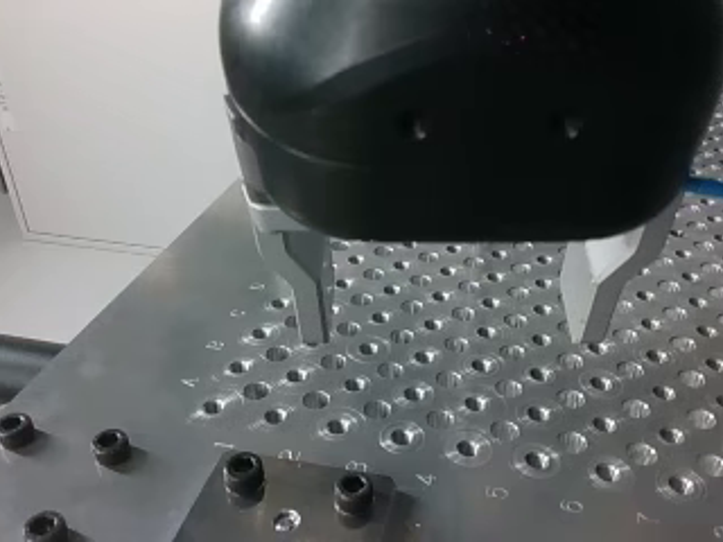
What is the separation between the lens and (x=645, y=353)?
0.782 ft

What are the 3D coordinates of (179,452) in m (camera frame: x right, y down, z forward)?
(-0.052, 0.052, 0.200)

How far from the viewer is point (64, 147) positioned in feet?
5.036

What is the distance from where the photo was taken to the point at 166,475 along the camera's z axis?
19.3 cm

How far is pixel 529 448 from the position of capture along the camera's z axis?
0.200 m

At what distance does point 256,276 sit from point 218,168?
4.048ft

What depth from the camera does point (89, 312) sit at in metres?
1.427

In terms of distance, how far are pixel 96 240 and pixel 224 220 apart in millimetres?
1436

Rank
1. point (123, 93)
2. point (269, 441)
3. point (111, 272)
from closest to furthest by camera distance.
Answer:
point (269, 441) → point (123, 93) → point (111, 272)

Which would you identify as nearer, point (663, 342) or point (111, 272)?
point (663, 342)

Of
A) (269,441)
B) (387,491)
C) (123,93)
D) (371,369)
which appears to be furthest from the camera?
(123,93)

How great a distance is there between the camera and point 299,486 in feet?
0.598

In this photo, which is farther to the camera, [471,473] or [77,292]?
[77,292]

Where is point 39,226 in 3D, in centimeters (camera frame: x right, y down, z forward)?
(-75.4, -10.2, 167.0)

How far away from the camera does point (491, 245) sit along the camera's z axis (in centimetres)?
30.6

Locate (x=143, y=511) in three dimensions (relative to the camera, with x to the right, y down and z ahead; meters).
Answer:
(-0.057, 0.063, 0.182)

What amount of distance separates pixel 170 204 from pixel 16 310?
1.228 feet

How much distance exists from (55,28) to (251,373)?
54.25 inches

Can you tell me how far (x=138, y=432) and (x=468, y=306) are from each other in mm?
127

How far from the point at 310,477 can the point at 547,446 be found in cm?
7.1

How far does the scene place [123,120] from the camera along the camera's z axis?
4.799ft

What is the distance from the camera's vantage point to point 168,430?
0.683 ft

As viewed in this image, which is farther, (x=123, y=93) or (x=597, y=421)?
(x=123, y=93)
